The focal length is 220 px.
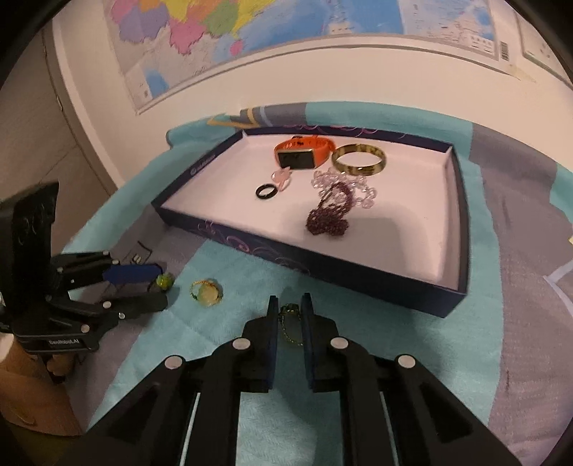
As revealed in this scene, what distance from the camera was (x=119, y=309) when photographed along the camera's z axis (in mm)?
118

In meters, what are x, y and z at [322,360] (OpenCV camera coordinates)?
(0.012, 0.040, 0.071)

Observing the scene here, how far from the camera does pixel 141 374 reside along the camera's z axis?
121 mm

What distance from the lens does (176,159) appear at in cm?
40.2

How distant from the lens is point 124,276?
0.523ft

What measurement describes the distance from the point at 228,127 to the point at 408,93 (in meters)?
0.348

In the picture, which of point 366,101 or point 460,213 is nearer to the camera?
point 460,213

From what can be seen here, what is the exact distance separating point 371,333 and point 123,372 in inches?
7.66

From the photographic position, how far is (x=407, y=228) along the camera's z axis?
153 mm

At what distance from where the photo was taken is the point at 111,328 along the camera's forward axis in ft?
0.370

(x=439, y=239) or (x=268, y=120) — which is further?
(x=268, y=120)

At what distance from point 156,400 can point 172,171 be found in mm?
405

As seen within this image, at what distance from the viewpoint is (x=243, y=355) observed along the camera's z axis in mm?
70

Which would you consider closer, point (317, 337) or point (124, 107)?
point (317, 337)

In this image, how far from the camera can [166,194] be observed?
9.18 inches

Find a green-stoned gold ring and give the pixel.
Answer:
[289, 309]

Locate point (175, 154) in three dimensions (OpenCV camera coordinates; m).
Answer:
(-0.263, -0.219, 0.433)

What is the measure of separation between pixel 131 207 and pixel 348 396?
400 mm
